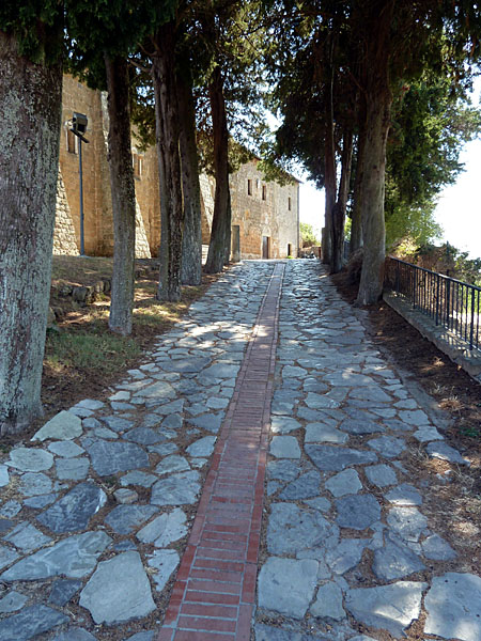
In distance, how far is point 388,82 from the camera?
8578mm

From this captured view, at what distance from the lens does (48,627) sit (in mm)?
2188

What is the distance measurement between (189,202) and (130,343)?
6136mm

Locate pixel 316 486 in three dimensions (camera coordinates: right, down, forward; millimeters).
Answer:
(550, 1197, 3379)

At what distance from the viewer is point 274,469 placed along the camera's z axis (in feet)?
11.8

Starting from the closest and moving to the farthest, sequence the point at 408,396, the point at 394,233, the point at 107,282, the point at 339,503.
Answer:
the point at 339,503 < the point at 408,396 < the point at 107,282 < the point at 394,233

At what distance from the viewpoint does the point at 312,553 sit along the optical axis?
2.71 meters

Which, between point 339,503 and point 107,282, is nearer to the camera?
point 339,503

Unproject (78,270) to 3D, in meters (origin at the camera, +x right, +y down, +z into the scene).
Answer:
(-3.53, -1.08, 10.23)

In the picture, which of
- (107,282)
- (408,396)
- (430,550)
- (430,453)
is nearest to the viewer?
(430,550)

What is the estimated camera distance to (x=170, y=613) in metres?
2.29

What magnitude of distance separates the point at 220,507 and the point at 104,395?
2306 mm

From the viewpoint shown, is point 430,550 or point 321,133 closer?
point 430,550

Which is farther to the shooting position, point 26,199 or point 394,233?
point 394,233

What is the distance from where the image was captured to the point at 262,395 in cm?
509

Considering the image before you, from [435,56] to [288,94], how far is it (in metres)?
5.40

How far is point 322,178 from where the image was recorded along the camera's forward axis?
19.3m

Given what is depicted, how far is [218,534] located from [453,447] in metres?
2.13

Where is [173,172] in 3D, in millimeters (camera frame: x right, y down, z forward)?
(-1340, -2968, 9406)

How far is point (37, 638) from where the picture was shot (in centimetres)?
213

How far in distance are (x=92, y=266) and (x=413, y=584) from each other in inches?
399

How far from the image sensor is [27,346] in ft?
13.3

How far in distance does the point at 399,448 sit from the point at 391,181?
14655 millimetres
